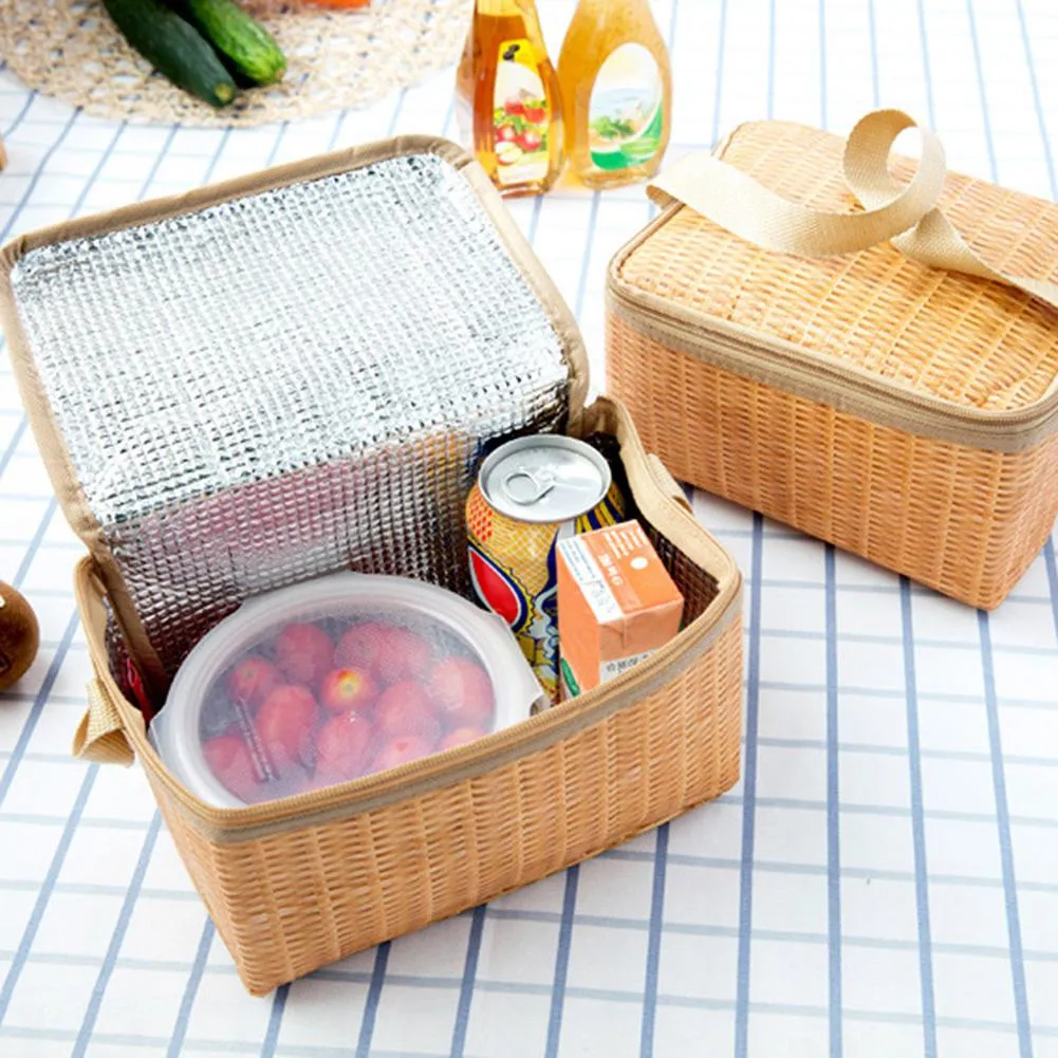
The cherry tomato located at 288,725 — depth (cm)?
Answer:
95.7 cm
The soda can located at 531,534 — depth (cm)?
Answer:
96.3 cm
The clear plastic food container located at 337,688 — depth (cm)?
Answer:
97.3 cm
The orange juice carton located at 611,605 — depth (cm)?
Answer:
91.3 cm
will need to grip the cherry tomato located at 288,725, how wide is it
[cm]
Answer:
2.4 cm
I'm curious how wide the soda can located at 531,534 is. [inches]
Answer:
2.5 in
